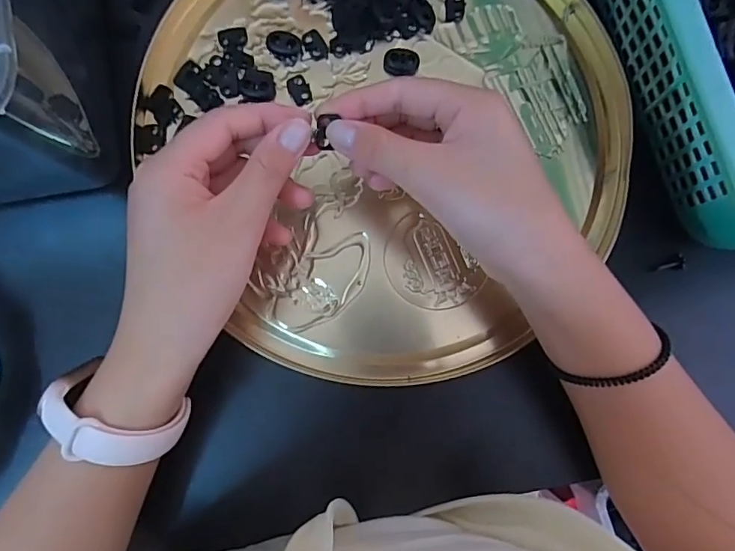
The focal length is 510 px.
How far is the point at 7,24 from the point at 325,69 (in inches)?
7.17

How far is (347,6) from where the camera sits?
318 millimetres

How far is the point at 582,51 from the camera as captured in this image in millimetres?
332

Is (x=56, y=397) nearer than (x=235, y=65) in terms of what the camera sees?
Yes

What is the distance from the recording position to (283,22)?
326mm

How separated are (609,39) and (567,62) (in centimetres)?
3.0

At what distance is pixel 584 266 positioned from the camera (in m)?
0.225

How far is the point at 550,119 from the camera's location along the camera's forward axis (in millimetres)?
326

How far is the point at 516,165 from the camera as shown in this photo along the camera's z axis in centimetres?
22.1

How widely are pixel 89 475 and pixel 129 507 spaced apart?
1.20 inches

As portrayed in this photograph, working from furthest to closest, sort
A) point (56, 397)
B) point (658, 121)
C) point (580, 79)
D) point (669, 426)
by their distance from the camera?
1. point (580, 79)
2. point (658, 121)
3. point (669, 426)
4. point (56, 397)

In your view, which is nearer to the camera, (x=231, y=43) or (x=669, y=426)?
(x=669, y=426)

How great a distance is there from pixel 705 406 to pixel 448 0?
0.911 ft

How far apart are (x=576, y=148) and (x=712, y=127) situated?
14.8 centimetres

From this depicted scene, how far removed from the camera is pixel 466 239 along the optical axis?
0.231 metres

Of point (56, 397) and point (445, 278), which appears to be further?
point (445, 278)

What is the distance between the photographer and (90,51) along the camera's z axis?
0.314m

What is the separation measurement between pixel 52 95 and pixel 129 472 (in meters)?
0.224

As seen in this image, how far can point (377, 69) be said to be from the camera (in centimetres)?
32.4

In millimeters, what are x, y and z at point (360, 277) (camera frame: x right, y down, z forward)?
(-4, 1, 312)

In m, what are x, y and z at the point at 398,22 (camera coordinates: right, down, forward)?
(0.020, -0.161, 0.326)

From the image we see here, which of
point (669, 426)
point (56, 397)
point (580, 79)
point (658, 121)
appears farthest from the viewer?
point (580, 79)

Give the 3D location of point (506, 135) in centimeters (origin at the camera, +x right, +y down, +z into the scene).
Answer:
(6.1, -6.1, 22.4)
